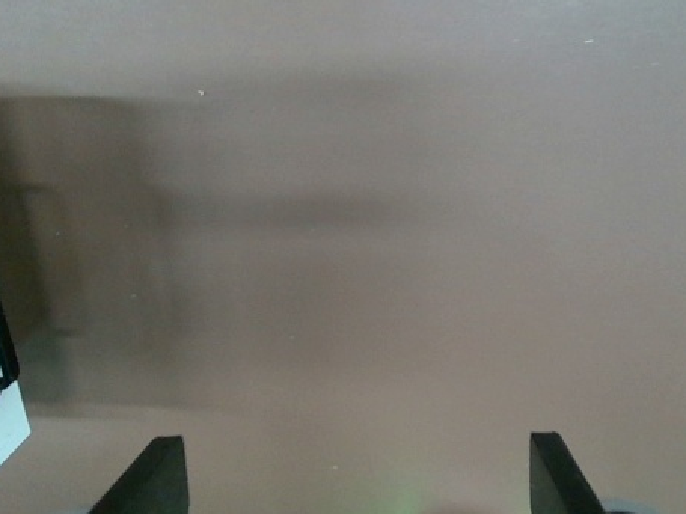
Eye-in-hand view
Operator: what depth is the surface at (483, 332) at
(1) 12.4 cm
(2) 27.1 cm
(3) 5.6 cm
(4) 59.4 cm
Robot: (4) 59.4 cm
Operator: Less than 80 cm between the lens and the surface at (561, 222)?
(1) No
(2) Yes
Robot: (2) Yes
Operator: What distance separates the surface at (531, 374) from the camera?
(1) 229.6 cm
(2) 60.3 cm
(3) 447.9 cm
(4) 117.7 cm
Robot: (2) 60.3 cm
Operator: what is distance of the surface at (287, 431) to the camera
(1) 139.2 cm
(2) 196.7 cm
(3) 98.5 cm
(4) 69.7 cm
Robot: (4) 69.7 cm
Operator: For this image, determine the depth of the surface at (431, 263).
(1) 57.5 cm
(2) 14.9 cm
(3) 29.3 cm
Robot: (1) 57.5 cm
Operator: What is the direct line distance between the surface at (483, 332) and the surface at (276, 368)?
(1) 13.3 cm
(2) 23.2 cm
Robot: (2) 23.2 cm
